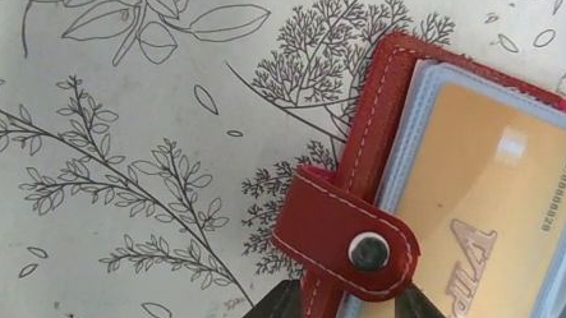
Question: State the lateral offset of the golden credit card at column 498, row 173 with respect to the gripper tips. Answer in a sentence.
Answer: For the fingers to line up with the golden credit card at column 498, row 173, the hand should shift 0.043 meters right.

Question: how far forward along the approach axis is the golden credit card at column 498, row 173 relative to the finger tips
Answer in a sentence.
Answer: Ignoring sideways offset, the golden credit card at column 498, row 173 is ahead of the fingertips along the gripper's pointing direction by 0.030 meters.

